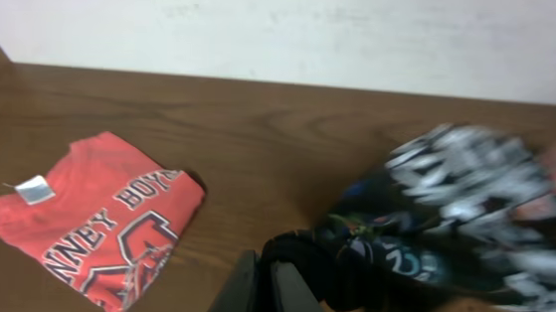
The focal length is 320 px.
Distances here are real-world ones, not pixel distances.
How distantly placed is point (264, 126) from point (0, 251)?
412 millimetres

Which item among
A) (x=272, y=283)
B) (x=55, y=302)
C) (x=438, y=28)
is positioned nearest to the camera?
(x=272, y=283)

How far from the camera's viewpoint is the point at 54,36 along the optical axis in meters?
0.576

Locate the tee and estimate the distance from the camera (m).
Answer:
[103, 221], 0.400 m

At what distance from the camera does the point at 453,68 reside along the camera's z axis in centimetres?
56.1

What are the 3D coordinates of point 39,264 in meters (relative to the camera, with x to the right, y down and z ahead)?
(-0.308, 0.141, 0.402)

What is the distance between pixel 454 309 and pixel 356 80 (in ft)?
1.277

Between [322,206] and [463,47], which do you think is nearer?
[322,206]

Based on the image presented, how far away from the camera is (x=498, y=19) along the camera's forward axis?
0.487 metres

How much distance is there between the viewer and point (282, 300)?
0.215 feet

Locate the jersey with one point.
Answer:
[462,211]

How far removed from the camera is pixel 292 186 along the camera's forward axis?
0.487 m

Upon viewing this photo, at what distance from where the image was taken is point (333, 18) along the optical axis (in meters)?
0.505

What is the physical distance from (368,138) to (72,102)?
0.533 metres

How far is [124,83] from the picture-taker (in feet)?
1.987

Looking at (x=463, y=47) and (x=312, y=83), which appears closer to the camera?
(x=463, y=47)

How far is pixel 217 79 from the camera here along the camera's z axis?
24.34 inches

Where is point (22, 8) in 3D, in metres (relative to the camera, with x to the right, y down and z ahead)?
(-0.444, -0.257, 0.534)

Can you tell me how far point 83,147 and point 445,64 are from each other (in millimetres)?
605
